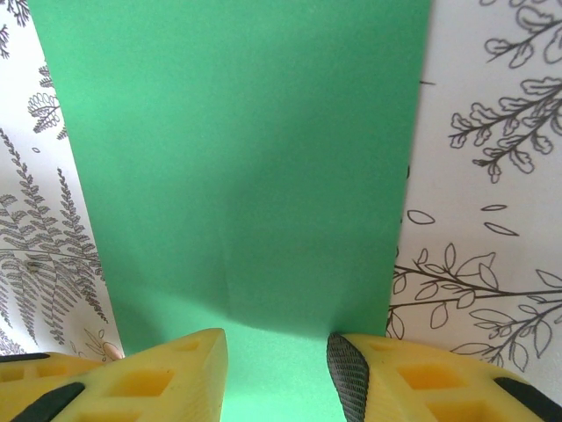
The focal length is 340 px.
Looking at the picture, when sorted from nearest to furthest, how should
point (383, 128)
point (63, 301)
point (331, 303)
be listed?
point (383, 128) < point (331, 303) < point (63, 301)

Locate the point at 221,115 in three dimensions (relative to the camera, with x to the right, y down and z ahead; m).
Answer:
(-0.014, -0.021, 0.077)

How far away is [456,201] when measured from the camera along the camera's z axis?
0.064m

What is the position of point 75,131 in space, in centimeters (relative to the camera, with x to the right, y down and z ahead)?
(-6.0, -2.3, 9.8)

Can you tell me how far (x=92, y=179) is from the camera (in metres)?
0.103

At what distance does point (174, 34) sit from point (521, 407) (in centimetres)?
9.5

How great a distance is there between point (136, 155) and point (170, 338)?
0.066 m

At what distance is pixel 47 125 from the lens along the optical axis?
0.333 feet

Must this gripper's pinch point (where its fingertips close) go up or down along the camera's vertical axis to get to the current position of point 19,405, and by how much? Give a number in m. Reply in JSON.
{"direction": "down", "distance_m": 0.031}

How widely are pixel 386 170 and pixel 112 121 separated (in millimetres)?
72

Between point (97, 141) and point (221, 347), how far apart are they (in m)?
0.066

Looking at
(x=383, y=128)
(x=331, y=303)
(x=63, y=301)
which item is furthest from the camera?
(x=63, y=301)

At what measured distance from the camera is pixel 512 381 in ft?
0.201

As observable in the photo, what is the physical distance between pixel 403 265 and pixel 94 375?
66 mm

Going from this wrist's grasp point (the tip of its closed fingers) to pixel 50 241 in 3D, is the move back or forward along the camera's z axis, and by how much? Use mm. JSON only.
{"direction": "forward", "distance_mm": 33}

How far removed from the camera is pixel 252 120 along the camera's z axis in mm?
75

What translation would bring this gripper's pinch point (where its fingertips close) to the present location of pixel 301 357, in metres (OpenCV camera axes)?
(0.004, 0.006, 0.003)

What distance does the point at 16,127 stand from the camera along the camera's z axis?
0.354 ft

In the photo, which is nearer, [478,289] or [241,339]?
[478,289]

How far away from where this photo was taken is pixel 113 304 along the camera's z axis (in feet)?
0.412

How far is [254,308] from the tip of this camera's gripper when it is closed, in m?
0.013

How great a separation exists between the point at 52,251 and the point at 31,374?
0.047 m

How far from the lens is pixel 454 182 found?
63 millimetres

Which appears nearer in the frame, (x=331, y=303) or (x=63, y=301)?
(x=331, y=303)

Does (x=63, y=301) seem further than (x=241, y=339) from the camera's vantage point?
Yes

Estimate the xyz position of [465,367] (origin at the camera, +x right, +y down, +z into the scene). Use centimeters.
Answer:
(3.6, 3.1, 6.6)

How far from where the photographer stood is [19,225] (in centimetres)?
13.0
